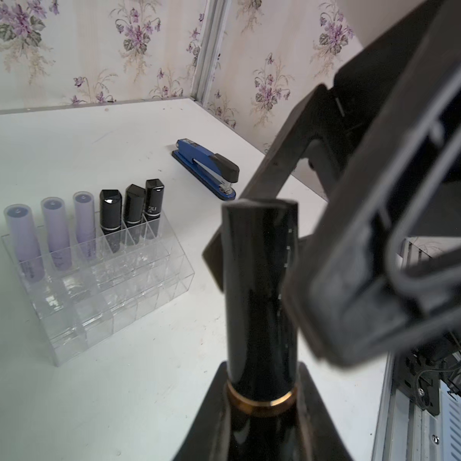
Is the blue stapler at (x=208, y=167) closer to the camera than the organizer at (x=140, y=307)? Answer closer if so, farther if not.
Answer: farther
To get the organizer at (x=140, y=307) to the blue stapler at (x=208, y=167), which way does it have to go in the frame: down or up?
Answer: up
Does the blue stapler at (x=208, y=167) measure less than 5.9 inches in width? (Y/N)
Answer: Y
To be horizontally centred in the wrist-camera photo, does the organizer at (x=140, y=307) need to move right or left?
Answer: right
